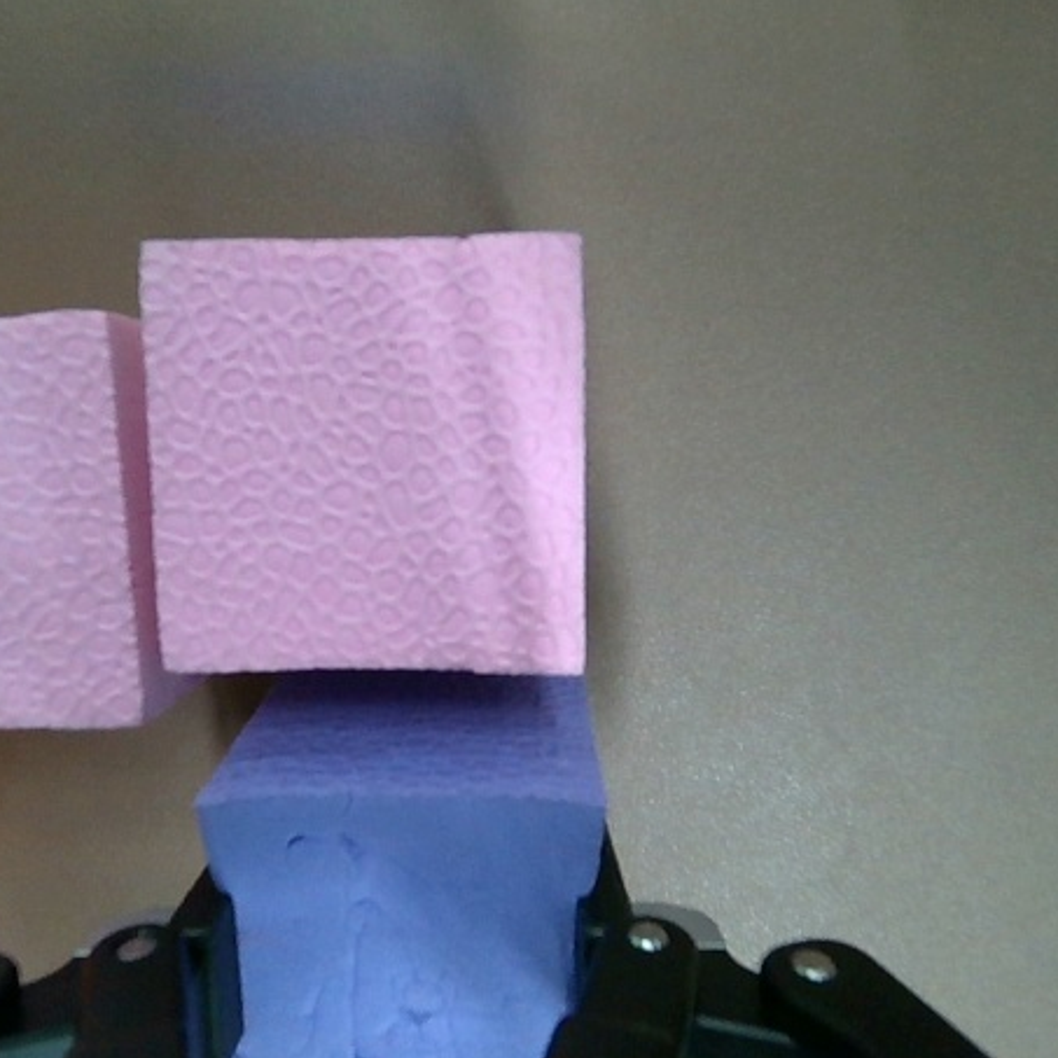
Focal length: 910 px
[request] Would the gripper, opening to 3 centimetres, be wide enough for the pink block at pixel (367, 402)? True or false?
[reply] False
[request] which way should the pink block at pixel (367, 402) move sideways to be horizontally centered in the image? one word please.
[reply] Right
[request] Express, in the camera's frame, the shift needed to bring the purple block at pixel (405, 823) to the location of the pink block at pixel (367, 402): left/right, up/down, forward/back. Measure in cm.
[reply] 0.5 centimetres left / 5.6 centimetres up / 0.3 centimetres forward
